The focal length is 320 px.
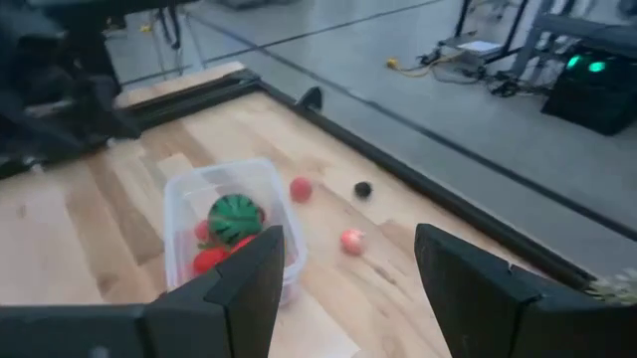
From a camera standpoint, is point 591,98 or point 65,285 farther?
point 591,98

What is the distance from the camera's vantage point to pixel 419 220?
44.2 centimetres

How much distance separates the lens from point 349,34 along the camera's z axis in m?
3.613

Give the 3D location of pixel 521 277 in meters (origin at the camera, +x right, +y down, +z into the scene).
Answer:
(0.043, 0.021, 0.068)

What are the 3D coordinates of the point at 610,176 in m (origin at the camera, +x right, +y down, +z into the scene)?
(1.700, -0.021, 1.869)

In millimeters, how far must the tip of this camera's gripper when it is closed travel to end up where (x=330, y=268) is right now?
286

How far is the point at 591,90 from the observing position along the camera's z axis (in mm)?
2152

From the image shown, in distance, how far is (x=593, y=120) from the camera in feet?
7.230

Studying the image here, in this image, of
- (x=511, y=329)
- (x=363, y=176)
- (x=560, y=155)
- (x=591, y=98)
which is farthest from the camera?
(x=591, y=98)

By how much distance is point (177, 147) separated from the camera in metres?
0.554

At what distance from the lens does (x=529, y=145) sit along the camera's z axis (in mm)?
2091

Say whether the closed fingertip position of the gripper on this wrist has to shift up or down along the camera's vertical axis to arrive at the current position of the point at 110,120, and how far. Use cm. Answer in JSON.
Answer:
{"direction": "up", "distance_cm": 8.7}

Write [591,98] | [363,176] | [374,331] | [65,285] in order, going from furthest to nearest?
1. [591,98]
2. [363,176]
3. [65,285]
4. [374,331]

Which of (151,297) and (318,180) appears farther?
(318,180)

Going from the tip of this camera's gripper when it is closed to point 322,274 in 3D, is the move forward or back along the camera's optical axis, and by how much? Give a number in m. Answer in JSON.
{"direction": "forward", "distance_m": 0.266}

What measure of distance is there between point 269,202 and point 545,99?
2.904m

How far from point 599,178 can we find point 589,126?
0.587 meters

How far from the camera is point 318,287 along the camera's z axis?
363 millimetres

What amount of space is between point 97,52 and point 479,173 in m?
1.848

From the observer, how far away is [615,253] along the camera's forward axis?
1.456m

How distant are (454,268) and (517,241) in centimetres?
38.6

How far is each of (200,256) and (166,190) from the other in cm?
8.1

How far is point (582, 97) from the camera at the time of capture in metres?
2.201

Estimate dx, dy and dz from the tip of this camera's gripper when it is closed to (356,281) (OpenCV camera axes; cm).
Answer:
(3.2, 9.8, 26.0)

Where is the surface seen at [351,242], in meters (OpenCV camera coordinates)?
(0.039, 0.074, 0.387)

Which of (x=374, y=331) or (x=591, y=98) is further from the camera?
(x=591, y=98)

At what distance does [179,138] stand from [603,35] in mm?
2788
